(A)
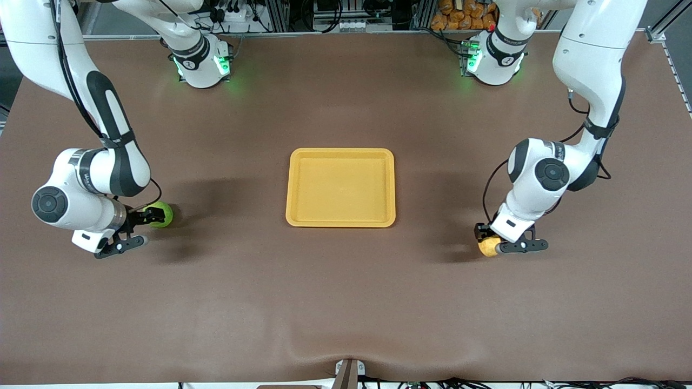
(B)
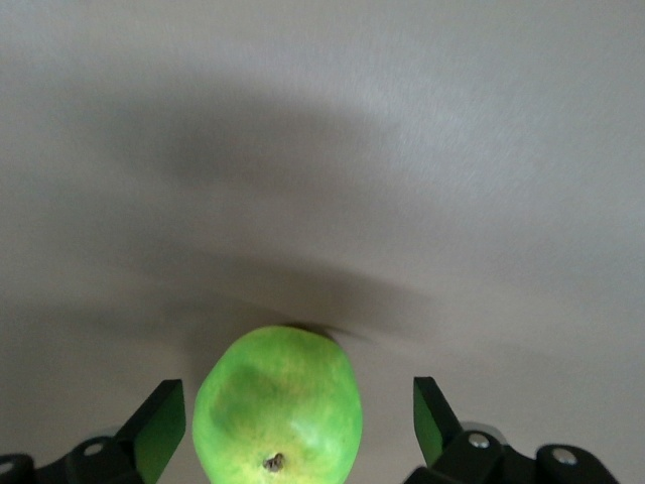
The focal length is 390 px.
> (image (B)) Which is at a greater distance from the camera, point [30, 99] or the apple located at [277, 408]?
Point [30, 99]
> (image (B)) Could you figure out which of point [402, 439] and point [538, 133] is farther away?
Point [402, 439]
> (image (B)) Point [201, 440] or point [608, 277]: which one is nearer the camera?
Point [201, 440]
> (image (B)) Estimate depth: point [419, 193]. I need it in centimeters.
18.9 cm
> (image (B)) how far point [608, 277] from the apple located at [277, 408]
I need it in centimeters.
17.8 cm
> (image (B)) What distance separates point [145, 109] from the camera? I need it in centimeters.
18.1 cm
